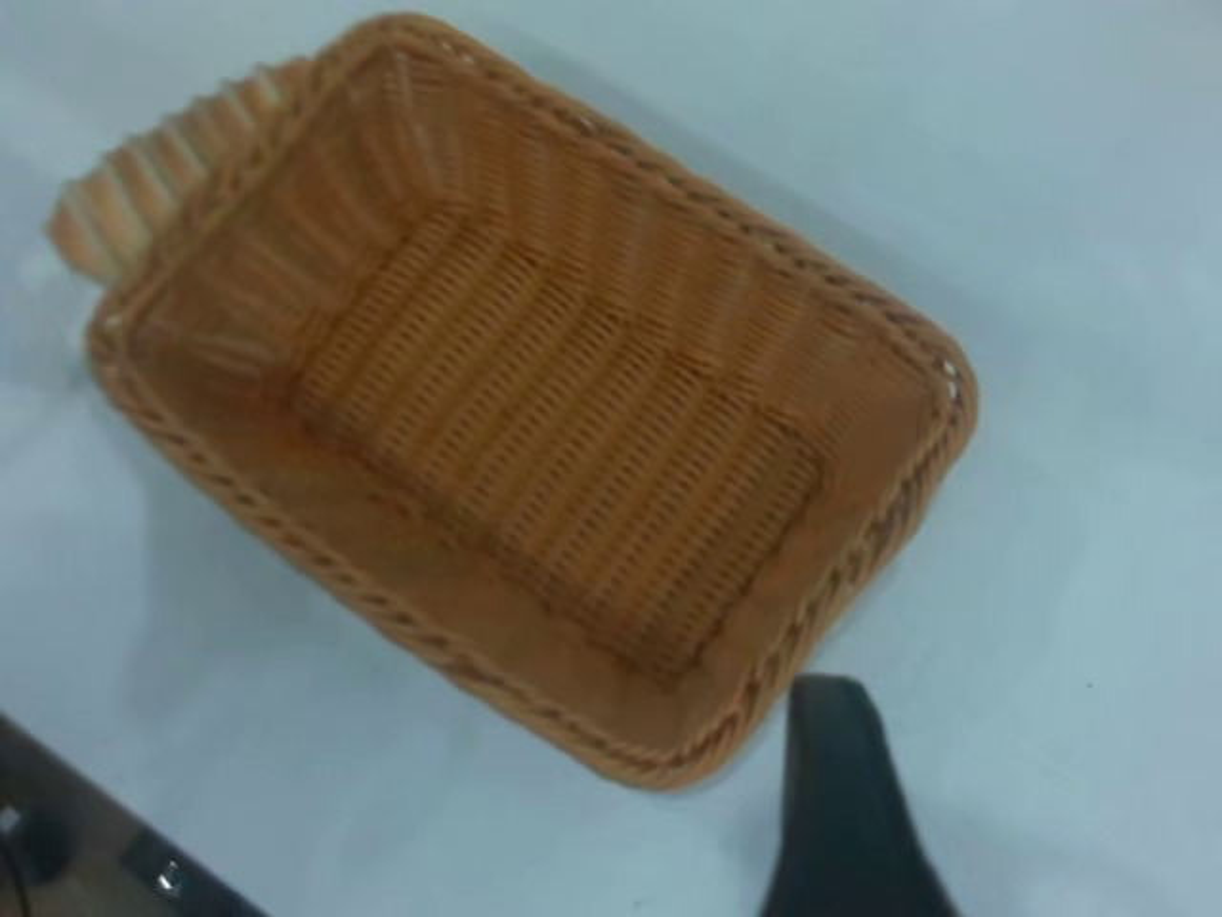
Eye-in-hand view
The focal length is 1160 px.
I'm wondering whether the basket located at (552, 400) is less wide than 50 cm. Write 1 for yes and 0 for no. -> 1
Work out how far the basket located at (552, 400) is from the camera's viewpoint. -> 50.9 cm
